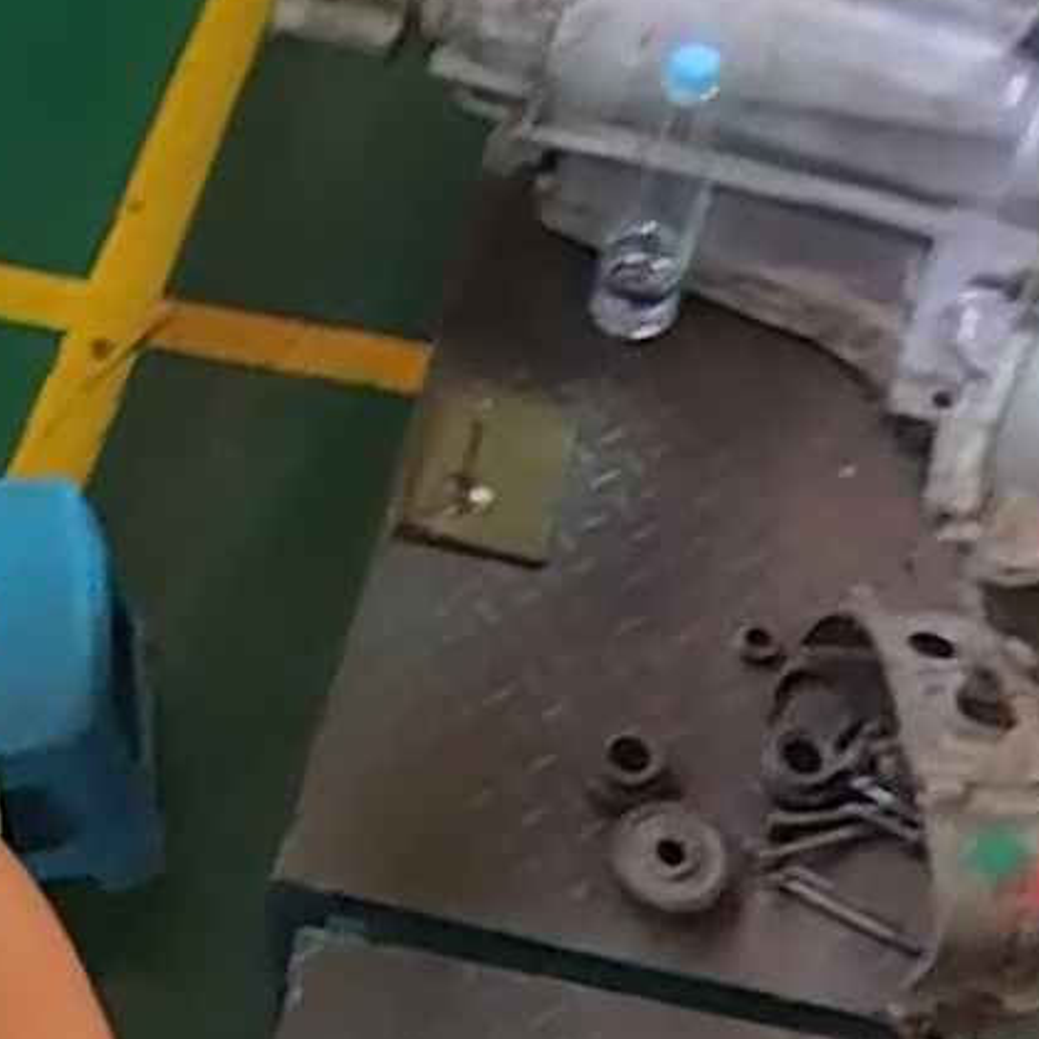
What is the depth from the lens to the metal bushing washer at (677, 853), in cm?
93.0
